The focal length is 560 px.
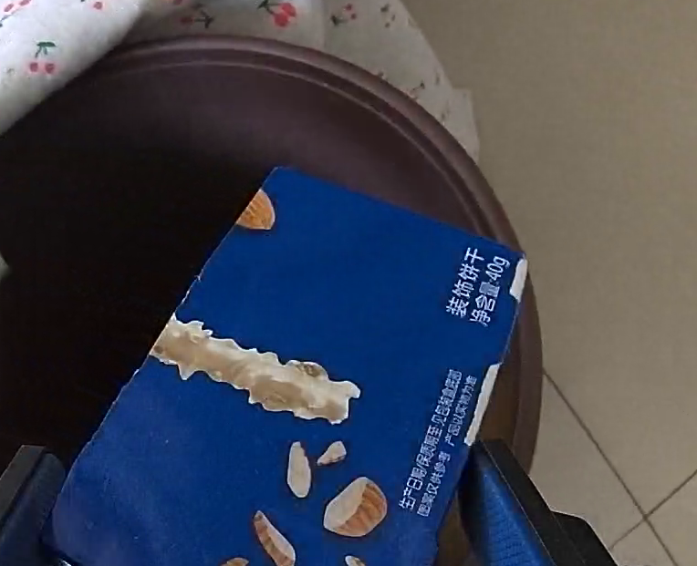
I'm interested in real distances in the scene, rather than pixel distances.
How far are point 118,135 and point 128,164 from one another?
0.02m

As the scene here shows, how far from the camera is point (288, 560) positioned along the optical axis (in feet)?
0.32

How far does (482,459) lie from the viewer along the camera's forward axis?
108 millimetres

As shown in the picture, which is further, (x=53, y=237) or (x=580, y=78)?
(x=580, y=78)

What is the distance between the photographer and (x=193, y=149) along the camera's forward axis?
295 millimetres

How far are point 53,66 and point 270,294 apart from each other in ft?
0.52

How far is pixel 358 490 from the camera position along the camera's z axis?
103mm

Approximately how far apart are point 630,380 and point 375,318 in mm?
405

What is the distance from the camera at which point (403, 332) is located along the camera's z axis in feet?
0.39

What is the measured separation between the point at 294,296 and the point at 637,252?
44.5 centimetres

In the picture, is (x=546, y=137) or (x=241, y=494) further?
(x=546, y=137)

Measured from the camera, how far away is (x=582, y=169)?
0.52 meters

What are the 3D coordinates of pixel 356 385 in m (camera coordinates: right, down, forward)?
(0.001, 0.017, 0.113)

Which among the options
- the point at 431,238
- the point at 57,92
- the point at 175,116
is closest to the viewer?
the point at 431,238

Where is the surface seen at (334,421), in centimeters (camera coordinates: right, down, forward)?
(-0.2, 2.3, 10.9)

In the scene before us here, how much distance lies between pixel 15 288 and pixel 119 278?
0.231 feet

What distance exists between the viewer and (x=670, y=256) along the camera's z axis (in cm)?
49.1

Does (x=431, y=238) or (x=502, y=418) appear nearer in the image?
(x=431, y=238)

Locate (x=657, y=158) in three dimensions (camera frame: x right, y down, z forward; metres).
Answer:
(0.268, -0.104, 0.522)

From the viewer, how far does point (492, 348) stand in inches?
4.74

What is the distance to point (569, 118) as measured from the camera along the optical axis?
21.24 inches

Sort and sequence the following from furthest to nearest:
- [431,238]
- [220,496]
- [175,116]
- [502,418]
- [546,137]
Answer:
[546,137] → [175,116] → [502,418] → [431,238] → [220,496]
